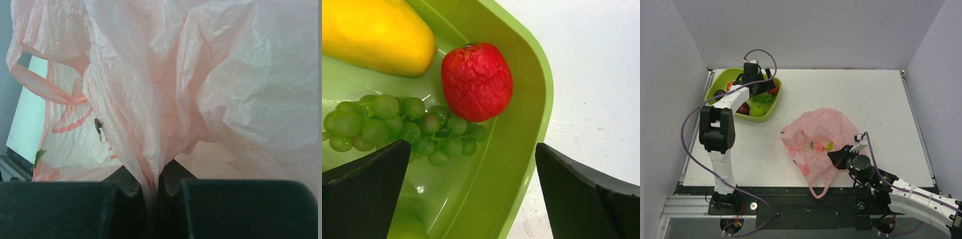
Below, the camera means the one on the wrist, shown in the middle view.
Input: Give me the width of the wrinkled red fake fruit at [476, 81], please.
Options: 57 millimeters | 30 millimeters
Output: 57 millimeters
